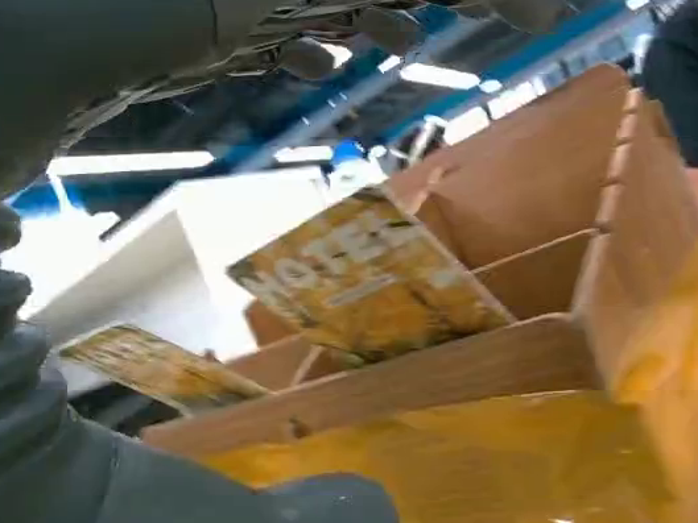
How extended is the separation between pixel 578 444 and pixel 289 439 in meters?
0.090

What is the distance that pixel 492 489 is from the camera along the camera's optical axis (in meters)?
0.131

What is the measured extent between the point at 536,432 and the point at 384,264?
50 millimetres

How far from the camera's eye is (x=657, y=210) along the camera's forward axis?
0.167 metres

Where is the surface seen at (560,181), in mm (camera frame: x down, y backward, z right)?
(-36, -246, 95)

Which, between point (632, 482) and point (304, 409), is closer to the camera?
point (632, 482)

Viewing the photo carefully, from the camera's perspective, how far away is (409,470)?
0.146 meters

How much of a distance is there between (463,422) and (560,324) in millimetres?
37

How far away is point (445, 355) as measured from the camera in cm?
12.9

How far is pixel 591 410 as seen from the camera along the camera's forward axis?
110mm

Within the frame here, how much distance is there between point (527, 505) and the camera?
12.6cm

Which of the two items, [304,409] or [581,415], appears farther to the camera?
[304,409]

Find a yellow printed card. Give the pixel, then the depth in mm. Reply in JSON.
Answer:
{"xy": [364, 277], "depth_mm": 129}

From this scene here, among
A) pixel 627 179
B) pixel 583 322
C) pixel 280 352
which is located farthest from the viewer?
pixel 280 352

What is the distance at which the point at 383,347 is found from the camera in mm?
146

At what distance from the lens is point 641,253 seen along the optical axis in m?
0.144

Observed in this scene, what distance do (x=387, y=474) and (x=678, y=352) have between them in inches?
3.38

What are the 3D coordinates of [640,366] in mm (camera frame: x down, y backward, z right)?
(24, -120, 66)
